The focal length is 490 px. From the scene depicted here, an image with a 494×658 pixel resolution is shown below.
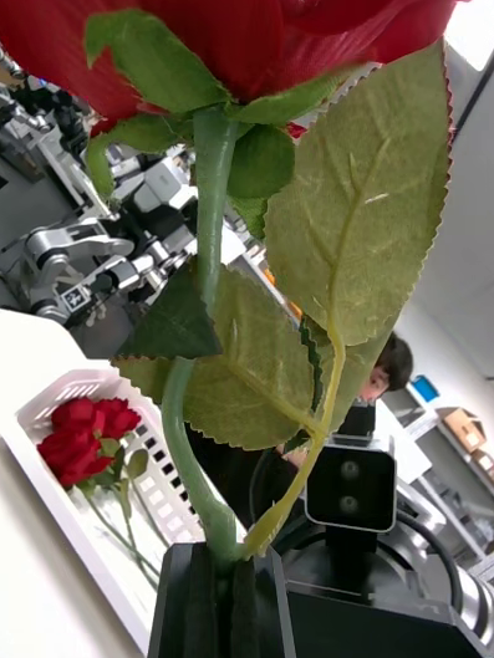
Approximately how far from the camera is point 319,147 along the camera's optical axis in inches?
3.87

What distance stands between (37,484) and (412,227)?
541mm

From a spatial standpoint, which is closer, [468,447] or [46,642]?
[46,642]

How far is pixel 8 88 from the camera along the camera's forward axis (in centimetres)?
353.7

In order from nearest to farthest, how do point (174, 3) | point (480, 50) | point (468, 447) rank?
point (174, 3) → point (480, 50) → point (468, 447)

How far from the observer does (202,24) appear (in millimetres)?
79

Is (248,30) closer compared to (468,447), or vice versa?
(248,30)

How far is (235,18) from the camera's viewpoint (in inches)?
3.02

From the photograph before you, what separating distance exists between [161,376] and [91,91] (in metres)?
0.060

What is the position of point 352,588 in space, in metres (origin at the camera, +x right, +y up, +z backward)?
(0.049, -0.120, -0.229)

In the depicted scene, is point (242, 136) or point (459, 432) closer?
point (242, 136)

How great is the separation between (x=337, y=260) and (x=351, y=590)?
18.3 cm

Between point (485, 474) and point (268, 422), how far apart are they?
5743mm

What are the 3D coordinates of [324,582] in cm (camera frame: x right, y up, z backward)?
(3.6, -12.0, -23.5)

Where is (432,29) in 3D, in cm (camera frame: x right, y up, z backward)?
(3.3, 5.3, -8.6)

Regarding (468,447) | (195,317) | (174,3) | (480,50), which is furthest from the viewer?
(468,447)

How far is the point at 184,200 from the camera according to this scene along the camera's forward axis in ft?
7.183

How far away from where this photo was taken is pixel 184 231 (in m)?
2.218

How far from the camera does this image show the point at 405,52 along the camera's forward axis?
90mm

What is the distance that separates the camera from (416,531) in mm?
291

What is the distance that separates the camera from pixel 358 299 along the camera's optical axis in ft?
0.363

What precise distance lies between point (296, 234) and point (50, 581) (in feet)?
1.719

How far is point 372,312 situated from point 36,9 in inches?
3.51
